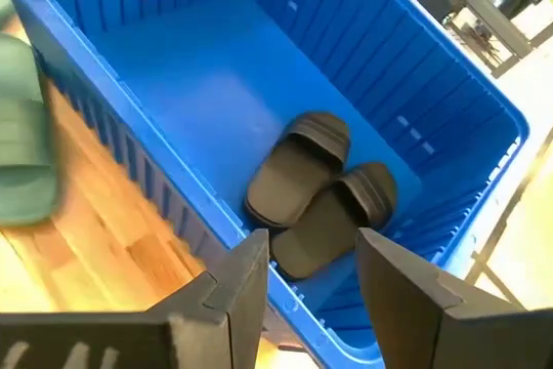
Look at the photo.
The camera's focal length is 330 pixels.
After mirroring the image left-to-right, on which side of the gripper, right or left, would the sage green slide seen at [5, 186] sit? right
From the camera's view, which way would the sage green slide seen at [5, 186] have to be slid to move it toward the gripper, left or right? right
